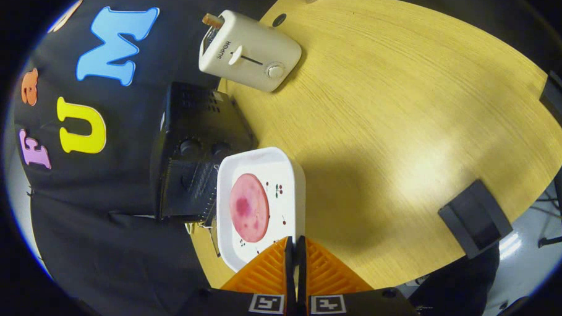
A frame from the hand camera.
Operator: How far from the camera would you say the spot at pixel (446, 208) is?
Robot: The depth is 140 millimeters.
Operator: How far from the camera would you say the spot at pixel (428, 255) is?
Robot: The depth is 142 millimeters.
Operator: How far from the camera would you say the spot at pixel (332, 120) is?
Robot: The depth is 284 millimeters.
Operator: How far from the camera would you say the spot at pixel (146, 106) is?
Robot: The depth is 621 millimeters.
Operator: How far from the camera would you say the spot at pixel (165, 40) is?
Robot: The depth is 479 millimeters.
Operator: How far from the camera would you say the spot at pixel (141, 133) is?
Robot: The depth is 684 millimeters.
